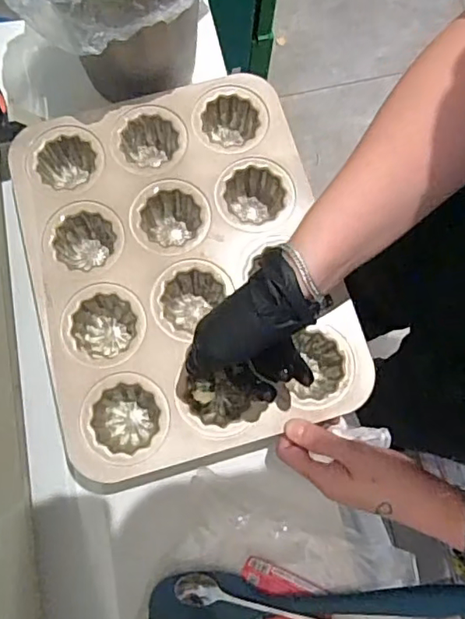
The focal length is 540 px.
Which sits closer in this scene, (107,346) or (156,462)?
(156,462)

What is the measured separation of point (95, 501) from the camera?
0.477 metres

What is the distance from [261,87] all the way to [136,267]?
206 mm

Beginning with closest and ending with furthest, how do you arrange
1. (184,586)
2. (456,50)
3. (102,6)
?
(456,50), (102,6), (184,586)

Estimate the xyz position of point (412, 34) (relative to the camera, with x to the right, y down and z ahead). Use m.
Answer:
(0.467, -0.714, 1.377)

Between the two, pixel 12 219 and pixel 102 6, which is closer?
pixel 102 6

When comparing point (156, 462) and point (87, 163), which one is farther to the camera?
point (87, 163)

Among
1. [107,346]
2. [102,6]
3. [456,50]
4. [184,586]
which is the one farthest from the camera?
[107,346]

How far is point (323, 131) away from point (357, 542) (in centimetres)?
107.7

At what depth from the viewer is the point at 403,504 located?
1.322ft

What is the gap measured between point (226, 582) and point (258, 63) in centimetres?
97.0

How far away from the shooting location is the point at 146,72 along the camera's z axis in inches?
19.59

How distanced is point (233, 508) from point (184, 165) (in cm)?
30.0

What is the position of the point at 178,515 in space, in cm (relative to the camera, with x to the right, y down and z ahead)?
(-4.5, 17.1, 46.3)

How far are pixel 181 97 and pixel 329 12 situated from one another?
45.11 inches

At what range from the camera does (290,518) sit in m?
0.468

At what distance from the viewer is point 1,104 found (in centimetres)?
44.8

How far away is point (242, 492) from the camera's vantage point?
471 millimetres

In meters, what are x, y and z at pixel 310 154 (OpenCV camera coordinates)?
(0.192, -0.383, 1.321)

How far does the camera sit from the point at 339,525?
0.471 metres

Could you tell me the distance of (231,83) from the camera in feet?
1.637

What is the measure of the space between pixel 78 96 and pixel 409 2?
3.947 ft

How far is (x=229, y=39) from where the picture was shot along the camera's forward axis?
1002 millimetres
